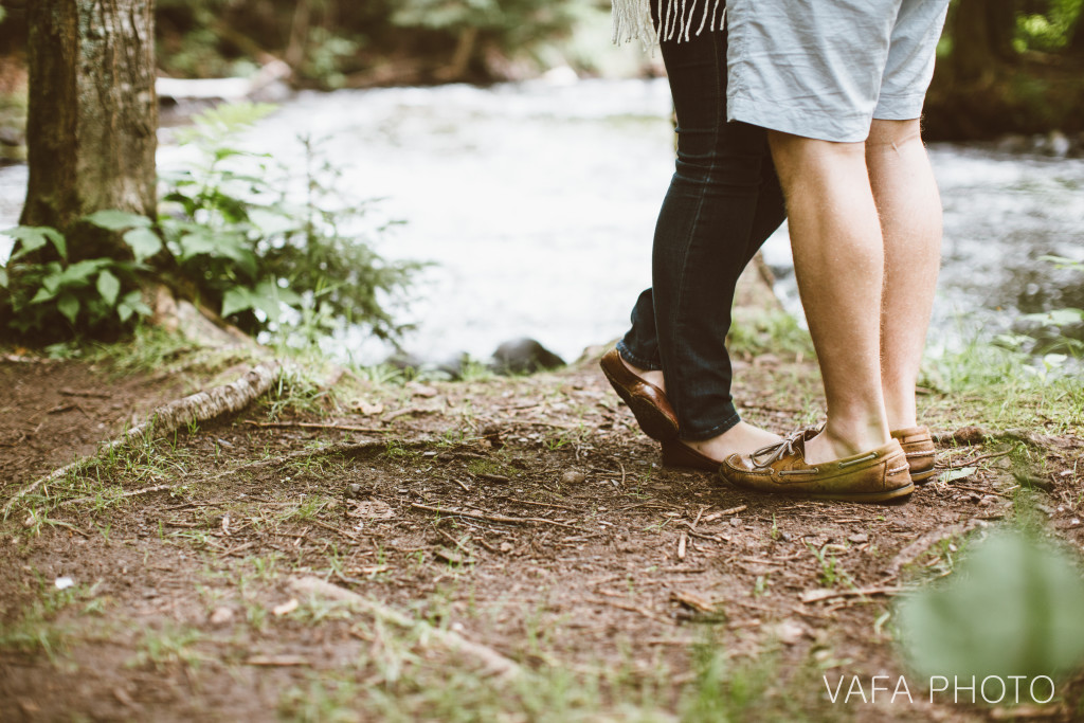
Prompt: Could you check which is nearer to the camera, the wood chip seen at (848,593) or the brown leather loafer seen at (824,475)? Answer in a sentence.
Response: Depth-wise, of the wood chip seen at (848,593) and the brown leather loafer seen at (824,475), the nearer is the wood chip.

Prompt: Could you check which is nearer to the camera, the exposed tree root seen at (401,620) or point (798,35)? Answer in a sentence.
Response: Depth-wise, of the exposed tree root seen at (401,620) and point (798,35), the nearer is the exposed tree root seen at (401,620).

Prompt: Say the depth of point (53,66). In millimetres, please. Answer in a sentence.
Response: The estimated depth of point (53,66) from the camera is 2194 mm.

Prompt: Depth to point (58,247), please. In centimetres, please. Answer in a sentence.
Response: From the viewpoint of this photo, point (58,247) is 221.8 cm away.

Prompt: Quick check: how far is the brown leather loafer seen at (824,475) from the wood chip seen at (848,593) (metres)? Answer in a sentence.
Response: As the crow flies, the brown leather loafer seen at (824,475) to the wood chip seen at (848,593) is 0.302 m.

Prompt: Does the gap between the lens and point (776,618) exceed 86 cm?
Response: Yes.

